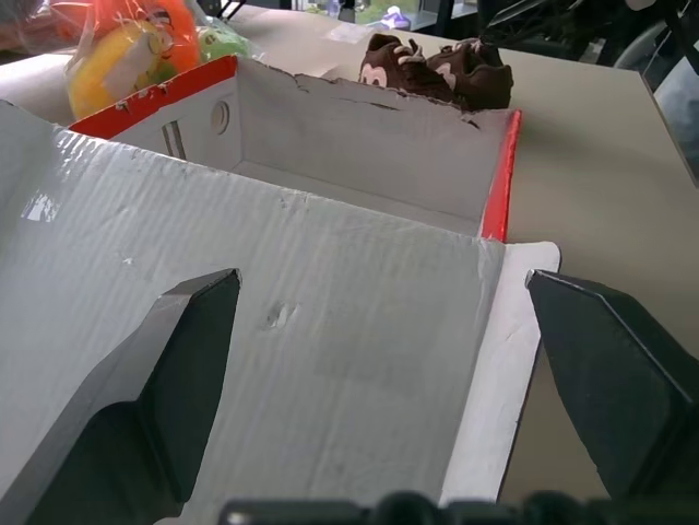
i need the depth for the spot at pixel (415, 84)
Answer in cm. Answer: 35.3 cm, roughly.
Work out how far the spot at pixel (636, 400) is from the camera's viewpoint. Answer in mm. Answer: It's roughly 67 mm from the lens.
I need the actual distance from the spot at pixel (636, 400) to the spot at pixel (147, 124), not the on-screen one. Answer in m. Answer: Roughly 0.214 m.
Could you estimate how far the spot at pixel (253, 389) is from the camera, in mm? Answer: Around 125 mm.
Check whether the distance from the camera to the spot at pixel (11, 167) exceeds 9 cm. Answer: Yes
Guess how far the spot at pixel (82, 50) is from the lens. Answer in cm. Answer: That's 30.5 cm.
